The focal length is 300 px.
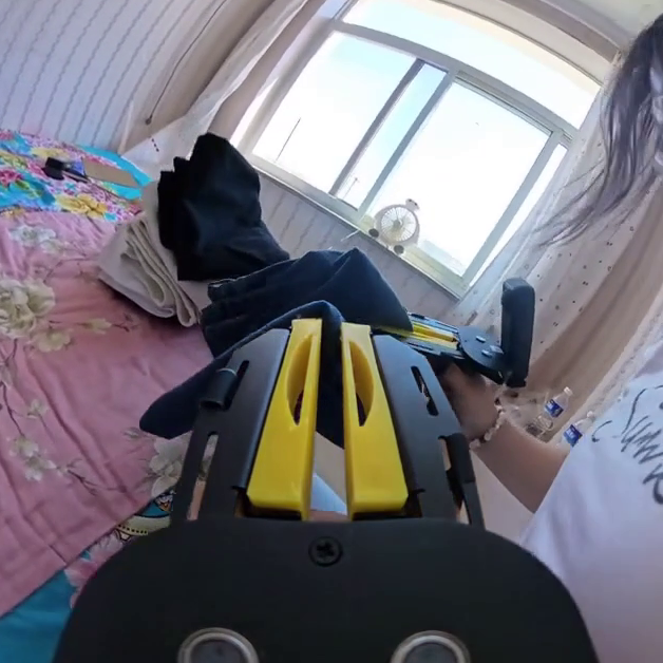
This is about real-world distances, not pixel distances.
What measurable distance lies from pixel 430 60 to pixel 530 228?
1.473 m

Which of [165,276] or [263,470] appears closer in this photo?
[263,470]

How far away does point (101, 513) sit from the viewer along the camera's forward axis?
0.268 metres

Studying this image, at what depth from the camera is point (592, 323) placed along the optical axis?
1.354m

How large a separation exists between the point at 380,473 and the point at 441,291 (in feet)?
6.163

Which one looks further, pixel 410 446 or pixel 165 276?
pixel 165 276

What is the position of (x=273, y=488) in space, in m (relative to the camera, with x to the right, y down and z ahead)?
(-0.014, 0.037, 0.064)

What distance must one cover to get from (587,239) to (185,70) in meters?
2.981

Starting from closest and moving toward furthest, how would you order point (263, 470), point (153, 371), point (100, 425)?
point (263, 470), point (100, 425), point (153, 371)

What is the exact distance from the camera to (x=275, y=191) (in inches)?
81.49

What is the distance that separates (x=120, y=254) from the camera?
0.571 m

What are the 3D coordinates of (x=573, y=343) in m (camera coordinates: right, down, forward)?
(1.424, 0.086, 1.402)

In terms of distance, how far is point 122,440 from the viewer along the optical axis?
37.2cm

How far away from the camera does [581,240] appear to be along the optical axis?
1.269 metres

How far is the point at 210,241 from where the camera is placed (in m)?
0.556

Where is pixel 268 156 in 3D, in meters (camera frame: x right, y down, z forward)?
(-0.513, -1.397, 2.113)

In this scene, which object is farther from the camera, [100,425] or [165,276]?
[165,276]

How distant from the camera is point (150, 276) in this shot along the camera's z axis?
561 millimetres

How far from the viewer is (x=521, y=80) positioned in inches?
53.59

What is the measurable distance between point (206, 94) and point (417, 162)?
1684mm

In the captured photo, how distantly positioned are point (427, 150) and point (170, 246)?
1887 millimetres

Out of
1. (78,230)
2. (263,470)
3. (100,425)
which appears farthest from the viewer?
(78,230)

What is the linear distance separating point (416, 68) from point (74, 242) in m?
2.368
